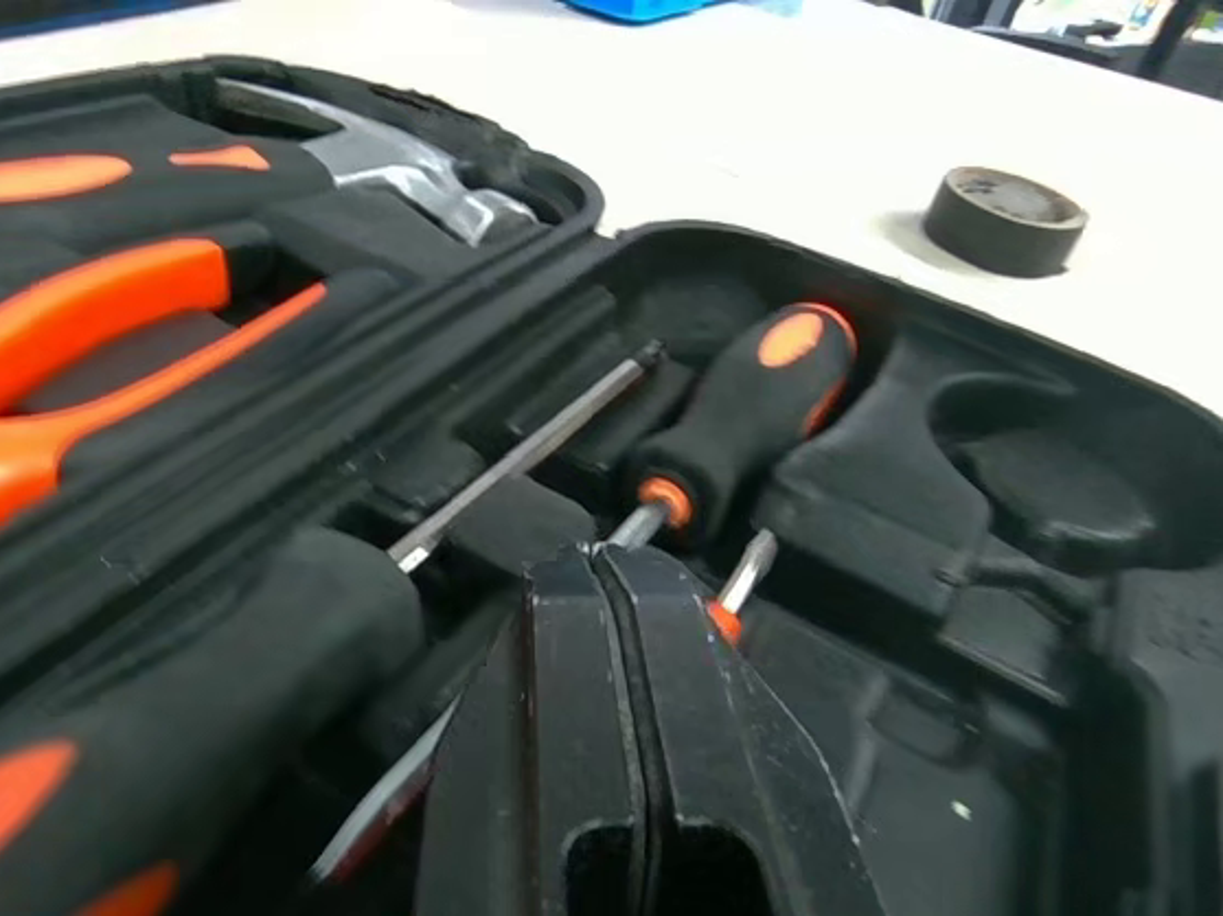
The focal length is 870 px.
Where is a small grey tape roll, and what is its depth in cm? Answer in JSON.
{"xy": [1004, 213], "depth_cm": 28.2}
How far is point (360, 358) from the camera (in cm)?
14.8
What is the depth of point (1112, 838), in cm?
11.3
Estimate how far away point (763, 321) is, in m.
0.19
